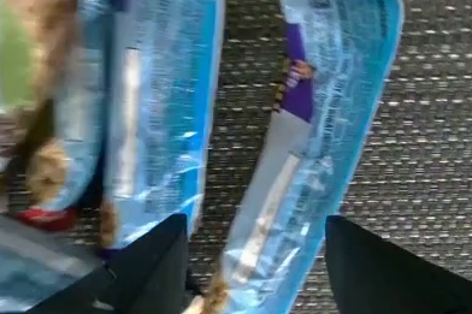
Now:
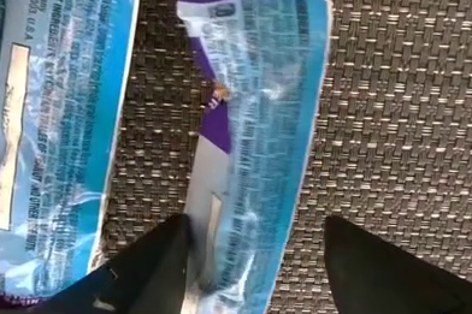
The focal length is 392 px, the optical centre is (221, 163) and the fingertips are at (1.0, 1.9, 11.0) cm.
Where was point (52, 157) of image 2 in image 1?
[164, 134]
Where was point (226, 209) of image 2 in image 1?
[303, 167]
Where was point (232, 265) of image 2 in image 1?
[301, 211]
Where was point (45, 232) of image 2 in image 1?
[159, 197]
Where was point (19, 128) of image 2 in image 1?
[135, 114]
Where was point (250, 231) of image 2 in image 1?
[321, 184]
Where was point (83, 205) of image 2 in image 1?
[187, 172]
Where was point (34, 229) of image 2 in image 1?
[150, 195]
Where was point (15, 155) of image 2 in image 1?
[132, 137]
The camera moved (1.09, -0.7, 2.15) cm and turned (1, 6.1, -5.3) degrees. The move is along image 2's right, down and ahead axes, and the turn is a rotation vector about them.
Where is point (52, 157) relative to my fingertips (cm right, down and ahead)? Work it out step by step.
In image 1: (164, 134)
Lens distortion: small
With the camera's turn undone = (164, 134) rotated by (-1, -6.1, 5.3) degrees = (123, 133)
Parallax in x = 123 - 52 = 71 px
Pixels from centre = 123 - 221 = -98 px
Depth = (focal length * move right - pixels from centre * move ahead) / parallax = (392 * 1.09 - (-98) * 2.15) / 71 = (427.28 - (-210.7)) / 71 = 637.98 / 71 = 9.0 cm
Right of the camera = (x - centre x) * depth / focal length = (52 - 221) * 9.0 / 392 = -3.9 cm
Down from the camera = (y - centre y) * depth / focal length = (157 - 163) * 9.0 / 392 = -0.1 cm
Offset = (right, down, depth) - fingertips = (-3.9, -0.1, 9.0) - (1.0, 1.9, 11.0) = (-4.9, -2.0, -2.0) cm
Is that point where the fingertips would close? no
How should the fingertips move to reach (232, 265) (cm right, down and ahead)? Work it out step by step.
In image 1: (301, 211)
Lens distortion: small
With the camera's turn undone = (301, 211) rotated by (-1, -6.1, 5.3) degrees = (253, 222)
Parallax in y = 222 - 265 = -43 px
Pixels from centre = 222 - 163 = 59 px
Depth = (focal length * move down - pixels from centre * move ahead) / parallax = (392 * (-0.7) - 59 * 2.15) / (-43) = (-274.4 - 126.85) / (-43) = -401.25 / (-43) = 9.3 cm
Right of the camera = (x - centre x) * depth / focal length = (232 - 221) * 9.3 / 392 = 0.3 cm
Down from the camera = (y - centre y) * depth / focal length = (265 - 163) * 9.3 / 392 = 2.4 cm
Offset = (right, down, depth) - fingertips = (0.3, 2.4, 9.3) - (1.0, 1.9, 11.0) = (-0.7, 0.5, -1.7) cm
Is that point where the fingertips would close? yes
